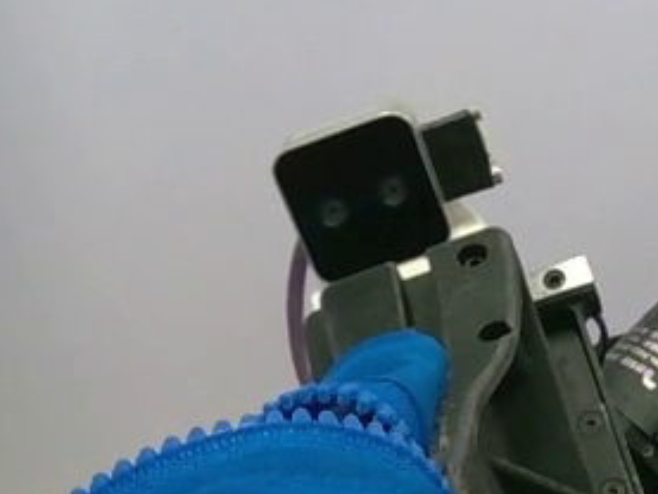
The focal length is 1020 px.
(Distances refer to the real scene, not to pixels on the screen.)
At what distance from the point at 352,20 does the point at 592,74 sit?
0.164m

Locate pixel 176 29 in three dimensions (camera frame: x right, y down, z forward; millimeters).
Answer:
(-97, -142, 735)

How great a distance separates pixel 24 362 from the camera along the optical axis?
0.758m

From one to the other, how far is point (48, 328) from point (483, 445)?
602 mm

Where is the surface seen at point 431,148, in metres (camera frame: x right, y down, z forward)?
(0.030, -0.027, 0.293)

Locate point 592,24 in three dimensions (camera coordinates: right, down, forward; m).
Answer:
(0.177, -0.147, 0.685)

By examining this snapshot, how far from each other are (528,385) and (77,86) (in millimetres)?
572

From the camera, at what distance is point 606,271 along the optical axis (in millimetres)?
685

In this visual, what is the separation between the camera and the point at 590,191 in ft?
2.249

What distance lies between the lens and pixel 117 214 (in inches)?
29.30

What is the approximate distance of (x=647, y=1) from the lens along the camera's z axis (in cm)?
67.8

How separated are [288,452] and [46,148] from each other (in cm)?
67.3

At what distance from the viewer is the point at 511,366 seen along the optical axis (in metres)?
0.234

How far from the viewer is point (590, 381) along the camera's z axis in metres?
0.244

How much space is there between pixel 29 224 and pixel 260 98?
7.21 inches

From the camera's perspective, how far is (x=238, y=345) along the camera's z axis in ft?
2.393

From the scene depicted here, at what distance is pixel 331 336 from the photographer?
253 millimetres

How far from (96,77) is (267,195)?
139 mm
